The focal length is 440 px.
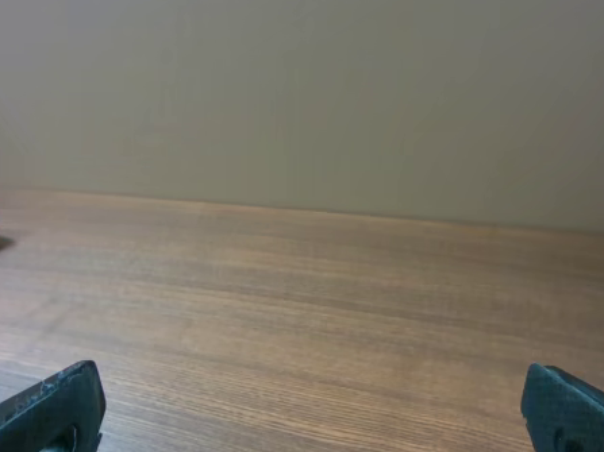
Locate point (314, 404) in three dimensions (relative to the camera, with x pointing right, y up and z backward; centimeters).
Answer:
(1.0, -13.5, -33.1)

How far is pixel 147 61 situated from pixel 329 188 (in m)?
0.315

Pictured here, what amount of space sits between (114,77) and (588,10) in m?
0.623

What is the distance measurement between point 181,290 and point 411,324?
0.246m

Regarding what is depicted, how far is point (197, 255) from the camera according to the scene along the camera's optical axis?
55.1 centimetres

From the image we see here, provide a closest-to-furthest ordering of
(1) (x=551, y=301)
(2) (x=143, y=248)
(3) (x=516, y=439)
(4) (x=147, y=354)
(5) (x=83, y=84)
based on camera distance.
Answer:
(3) (x=516, y=439), (4) (x=147, y=354), (1) (x=551, y=301), (2) (x=143, y=248), (5) (x=83, y=84)

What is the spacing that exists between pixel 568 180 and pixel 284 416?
45.8cm

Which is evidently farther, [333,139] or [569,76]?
[333,139]

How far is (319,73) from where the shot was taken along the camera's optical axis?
56.9cm

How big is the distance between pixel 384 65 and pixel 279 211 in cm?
25.9

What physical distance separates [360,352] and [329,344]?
0.095 feet

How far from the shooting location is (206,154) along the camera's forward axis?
673mm

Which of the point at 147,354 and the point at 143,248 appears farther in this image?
the point at 143,248

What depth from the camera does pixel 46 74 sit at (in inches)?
27.20

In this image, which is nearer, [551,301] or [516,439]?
[516,439]

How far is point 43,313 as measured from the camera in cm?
45.6

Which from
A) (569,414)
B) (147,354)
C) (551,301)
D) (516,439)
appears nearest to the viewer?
(569,414)

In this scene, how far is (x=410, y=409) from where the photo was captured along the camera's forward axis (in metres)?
0.322

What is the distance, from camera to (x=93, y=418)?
0.093 meters

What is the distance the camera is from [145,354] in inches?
15.44

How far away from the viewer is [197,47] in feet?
1.976

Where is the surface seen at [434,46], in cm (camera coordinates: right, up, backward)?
(15.9, 21.6, -51.6)

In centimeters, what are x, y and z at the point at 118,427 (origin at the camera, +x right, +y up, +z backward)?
(-13.3, -14.6, -32.3)
